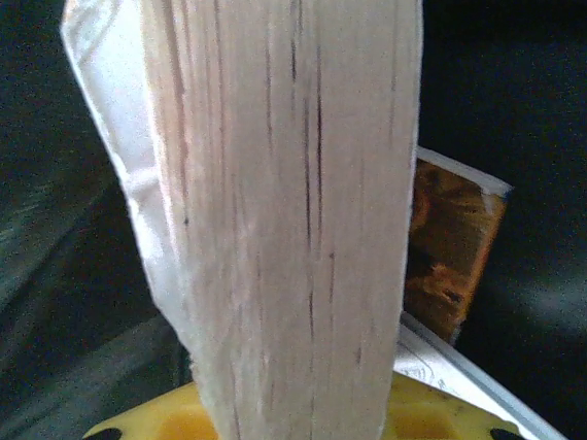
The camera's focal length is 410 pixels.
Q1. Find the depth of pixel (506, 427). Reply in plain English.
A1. It's 6.1 cm away.

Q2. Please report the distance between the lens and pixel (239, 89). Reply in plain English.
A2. It's 4.7 cm away.

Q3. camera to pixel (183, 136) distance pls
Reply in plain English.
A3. Maybe 4.8 cm.

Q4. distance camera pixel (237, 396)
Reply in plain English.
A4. 5.3 cm, roughly.

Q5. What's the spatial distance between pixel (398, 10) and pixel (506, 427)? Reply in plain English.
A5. About 6.3 cm.

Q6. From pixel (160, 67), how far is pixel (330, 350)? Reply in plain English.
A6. 4.1 cm or so.

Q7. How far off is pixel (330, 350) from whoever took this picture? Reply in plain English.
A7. 5.5 cm.

